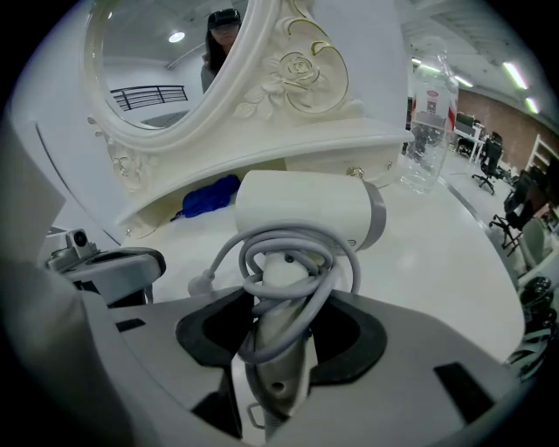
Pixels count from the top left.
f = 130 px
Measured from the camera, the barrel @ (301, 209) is 8.4 cm away.
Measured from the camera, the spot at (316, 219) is 8.4 cm away.
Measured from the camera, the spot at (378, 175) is 16.5 cm away.
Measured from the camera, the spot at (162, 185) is 21.4 cm away.
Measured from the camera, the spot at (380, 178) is 16.9 cm away.
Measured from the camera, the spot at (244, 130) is 22.5 cm away.
